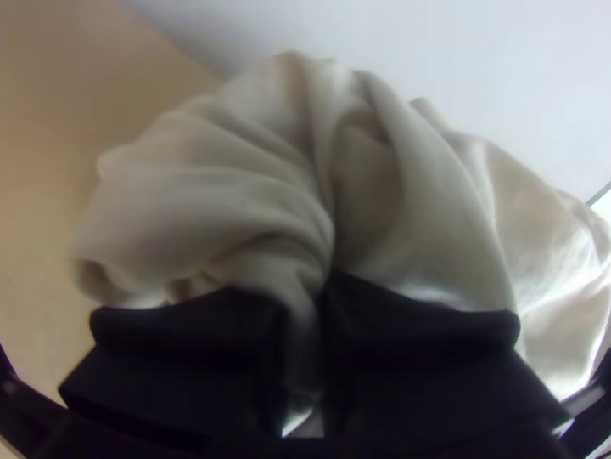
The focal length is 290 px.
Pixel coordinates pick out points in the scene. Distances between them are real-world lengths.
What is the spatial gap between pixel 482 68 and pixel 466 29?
0.065 meters

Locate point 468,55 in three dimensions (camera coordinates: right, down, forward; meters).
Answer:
(0.239, -0.245, 0.319)

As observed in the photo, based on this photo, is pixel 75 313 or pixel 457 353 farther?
pixel 75 313

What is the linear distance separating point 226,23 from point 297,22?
0.378 ft

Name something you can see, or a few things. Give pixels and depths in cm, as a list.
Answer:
- shirt (238, 188): 9.1 cm

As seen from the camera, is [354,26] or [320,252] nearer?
[320,252]

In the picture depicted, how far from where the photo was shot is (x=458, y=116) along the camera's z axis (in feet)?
1.275

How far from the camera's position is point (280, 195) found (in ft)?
0.301

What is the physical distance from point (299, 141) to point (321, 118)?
0.47 inches

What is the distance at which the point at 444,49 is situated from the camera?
324 mm

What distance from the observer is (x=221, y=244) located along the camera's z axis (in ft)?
0.280

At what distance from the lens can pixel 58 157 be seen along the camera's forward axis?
0.436 feet

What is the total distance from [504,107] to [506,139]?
0.195ft

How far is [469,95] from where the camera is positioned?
0.360m

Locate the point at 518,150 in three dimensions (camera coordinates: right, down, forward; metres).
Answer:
(0.371, -0.124, 0.395)

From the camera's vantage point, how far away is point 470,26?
28.8 cm

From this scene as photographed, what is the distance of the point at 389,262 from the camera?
0.300ft

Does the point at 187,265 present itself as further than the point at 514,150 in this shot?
No
